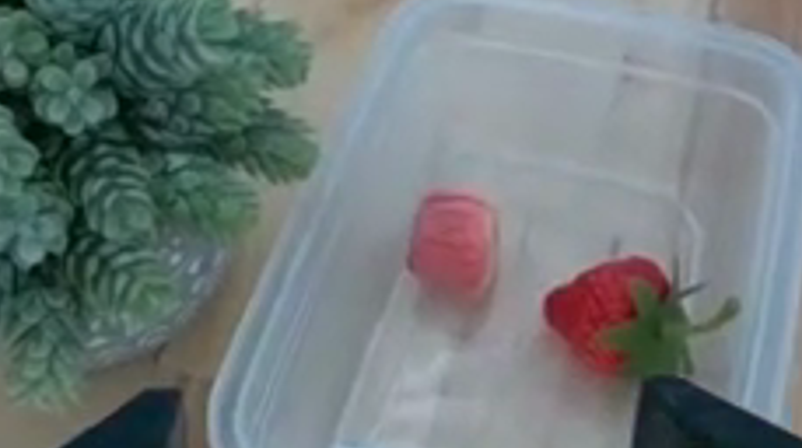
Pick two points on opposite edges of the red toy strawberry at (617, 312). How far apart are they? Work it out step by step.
Real span ≈ 3.6 cm
Edge pixels: (562, 286), (688, 346)
Span in the image = √((688 - 562)² + (346 - 286)²) = 140 px
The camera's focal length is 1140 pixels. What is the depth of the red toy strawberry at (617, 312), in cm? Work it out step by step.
Distance = focal length × real span / span in the image = 1140 × 3.6 / 140 = 29.3 cm
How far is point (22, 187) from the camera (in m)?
0.237
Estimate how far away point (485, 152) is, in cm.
36.7
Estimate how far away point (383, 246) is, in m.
0.346
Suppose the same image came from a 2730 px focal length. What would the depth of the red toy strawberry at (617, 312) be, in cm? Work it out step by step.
Distance = focal length × real span / span in the image = 2730 × 3.6 / 140 = 70.2 cm
